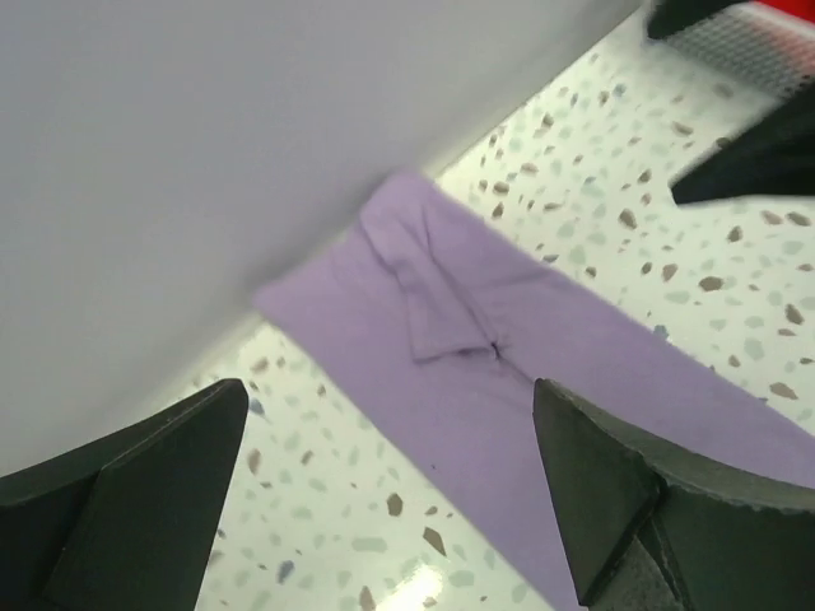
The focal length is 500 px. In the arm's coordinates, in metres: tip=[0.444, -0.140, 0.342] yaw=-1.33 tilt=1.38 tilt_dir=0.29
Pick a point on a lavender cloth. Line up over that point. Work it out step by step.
Lavender cloth: at (405, 308)
Spot straight below the gripper: (501, 524)
Gap right in the picture ~ -0.076 m
Gap up in the picture ~ 0.204 m
Picture right, in the arm's axes = (cos(yaw), sin(yaw)) = (cos(-1.33), sin(-1.33)) = (0.238, -0.971)
Picture up, in the arm's axes = (-sin(yaw), cos(yaw)) = (0.971, 0.238)
Move = gap right * picture right + gap up * picture up = -0.076 * (0.238, -0.971) + 0.204 * (0.971, 0.238) = (0.180, 0.122) m
Target = tip + move = (0.444, -0.140) + (0.180, 0.122) = (0.624, -0.018) m
Distance to move = sqrt(0.180**2 + 0.122**2) = 0.217 m
Already lined up (within 0.02 m)? 0.217 >= 0.02, so no
